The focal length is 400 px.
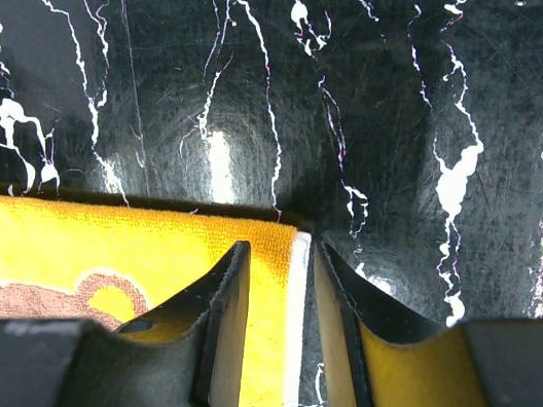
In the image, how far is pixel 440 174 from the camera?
0.488ft

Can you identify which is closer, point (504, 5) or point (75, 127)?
point (504, 5)

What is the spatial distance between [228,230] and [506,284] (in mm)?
113

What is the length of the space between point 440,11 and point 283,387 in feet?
0.54

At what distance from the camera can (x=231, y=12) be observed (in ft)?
0.49

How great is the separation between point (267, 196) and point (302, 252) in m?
0.03

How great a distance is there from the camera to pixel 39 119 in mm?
179

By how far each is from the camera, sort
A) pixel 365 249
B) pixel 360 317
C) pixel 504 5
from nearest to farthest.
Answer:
pixel 360 317
pixel 504 5
pixel 365 249

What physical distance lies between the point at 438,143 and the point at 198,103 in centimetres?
9.3

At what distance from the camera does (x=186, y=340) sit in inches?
2.43

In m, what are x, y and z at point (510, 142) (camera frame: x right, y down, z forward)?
(0.086, -0.022, 0.140)

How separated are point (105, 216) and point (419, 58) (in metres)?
0.14

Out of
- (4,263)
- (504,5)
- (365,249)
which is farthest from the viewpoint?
(4,263)

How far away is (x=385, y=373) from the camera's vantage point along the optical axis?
0.05 m

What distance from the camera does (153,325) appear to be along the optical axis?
7.6cm

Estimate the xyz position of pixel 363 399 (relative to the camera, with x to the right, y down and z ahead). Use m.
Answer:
(0.014, 0.030, 0.060)

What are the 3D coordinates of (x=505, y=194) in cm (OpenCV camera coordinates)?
(8.7, -0.3, 14.6)

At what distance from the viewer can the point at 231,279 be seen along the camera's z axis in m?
0.11

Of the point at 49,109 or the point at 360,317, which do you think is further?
the point at 49,109

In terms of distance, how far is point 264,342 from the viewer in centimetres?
17.2

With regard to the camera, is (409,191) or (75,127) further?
(75,127)

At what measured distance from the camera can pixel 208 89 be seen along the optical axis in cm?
15.8
